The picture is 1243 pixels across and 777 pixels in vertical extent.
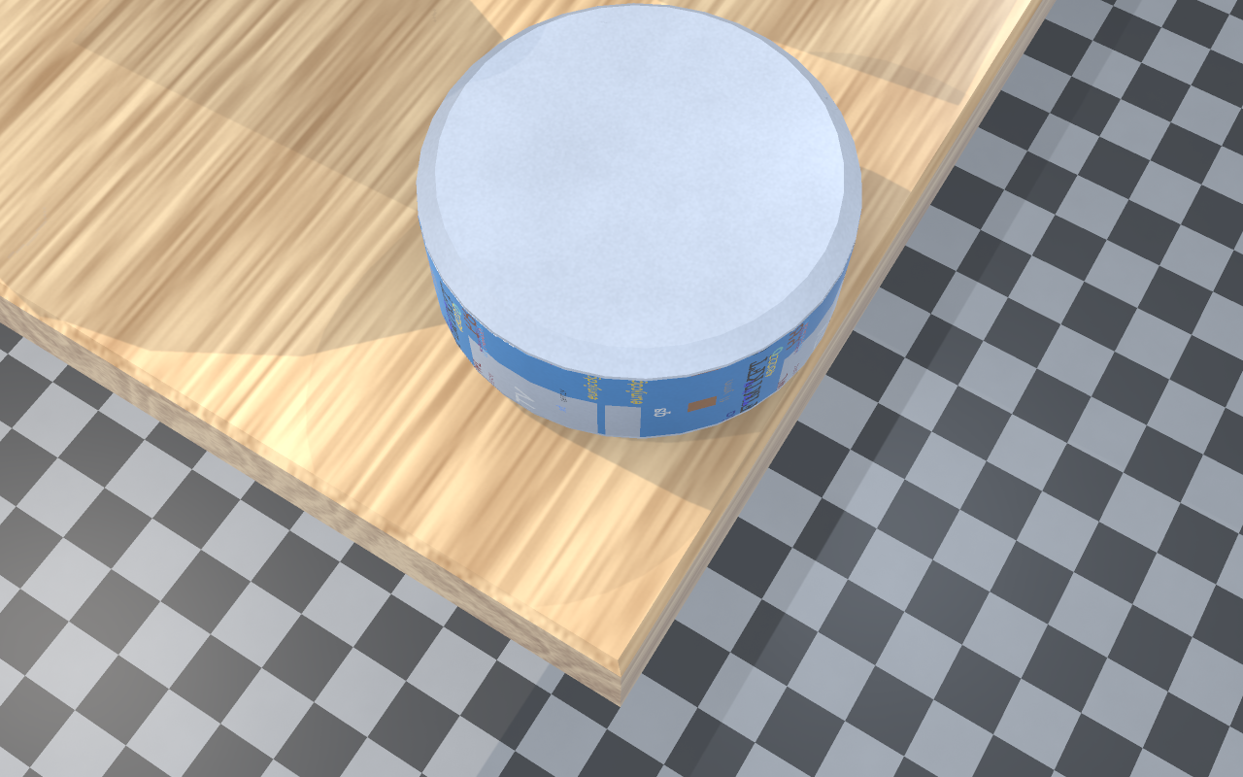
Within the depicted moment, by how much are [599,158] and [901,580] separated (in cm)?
78.5

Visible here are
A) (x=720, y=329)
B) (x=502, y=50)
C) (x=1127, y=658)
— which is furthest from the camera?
(x=1127, y=658)

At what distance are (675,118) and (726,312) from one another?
0.043 meters

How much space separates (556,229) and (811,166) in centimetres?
5.0

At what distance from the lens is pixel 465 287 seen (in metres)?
0.251

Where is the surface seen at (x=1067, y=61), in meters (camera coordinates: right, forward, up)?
(0.386, 1.196, 0.283)

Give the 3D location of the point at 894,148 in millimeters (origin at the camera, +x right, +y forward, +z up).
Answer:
(60, 305, 53)

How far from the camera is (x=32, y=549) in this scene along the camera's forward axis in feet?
3.287

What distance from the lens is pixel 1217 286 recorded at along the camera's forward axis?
1102 millimetres

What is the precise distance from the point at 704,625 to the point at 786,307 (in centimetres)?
75.5

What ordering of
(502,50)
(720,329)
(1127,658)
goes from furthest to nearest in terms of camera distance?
(1127,658) → (502,50) → (720,329)

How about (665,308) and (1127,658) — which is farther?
(1127,658)

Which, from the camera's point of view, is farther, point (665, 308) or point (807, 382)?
point (807, 382)

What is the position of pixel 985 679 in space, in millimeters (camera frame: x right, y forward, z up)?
(254, 966, -203)

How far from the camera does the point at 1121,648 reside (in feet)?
3.201

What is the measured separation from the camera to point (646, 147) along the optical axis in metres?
0.262

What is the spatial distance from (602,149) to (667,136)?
0.013 metres

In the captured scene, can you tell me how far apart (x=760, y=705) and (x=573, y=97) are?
0.750 m

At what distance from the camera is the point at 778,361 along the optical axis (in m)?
0.260

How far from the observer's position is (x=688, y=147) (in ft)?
0.860

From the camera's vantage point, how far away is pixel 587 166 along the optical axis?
0.260 m

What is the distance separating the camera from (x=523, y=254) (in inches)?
9.92
